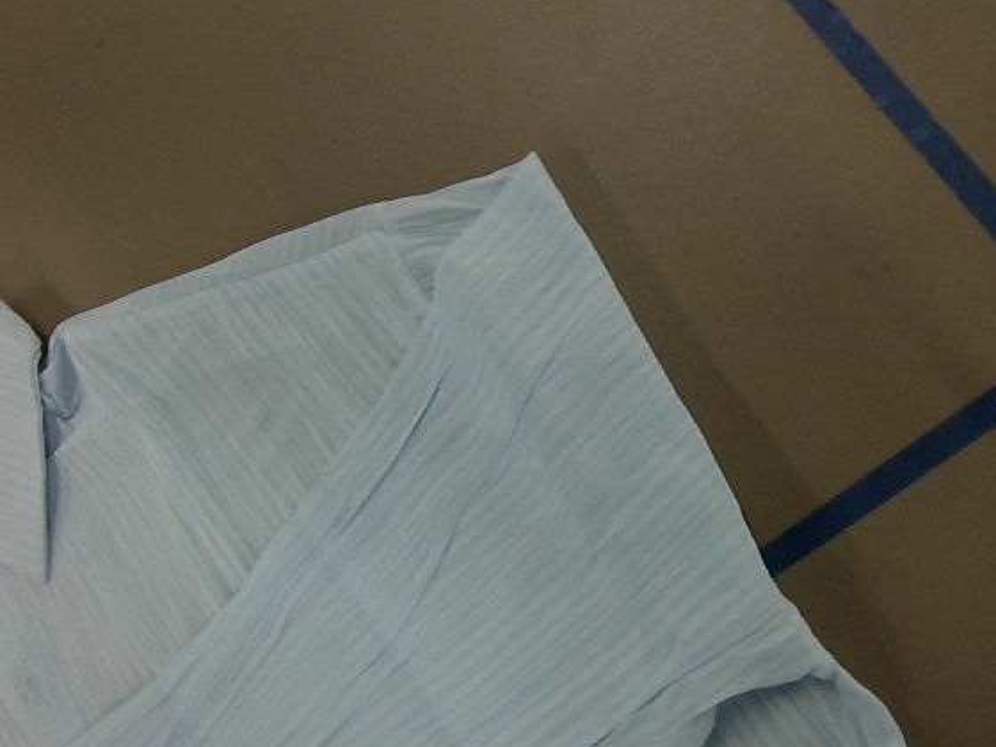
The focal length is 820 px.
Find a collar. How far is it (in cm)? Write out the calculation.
Location: (22, 418)
Edges: (24, 321), (24, 573)
Span in the image = 573 − 321 = 252 px
True span ≈ 10.6 cm
Distance = focal length × true span ÷ span in the image = 820 × 10.6 ÷ 252 = 34.5 cm
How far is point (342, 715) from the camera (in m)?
0.302
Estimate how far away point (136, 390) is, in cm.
33.2
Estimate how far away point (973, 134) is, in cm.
25.0
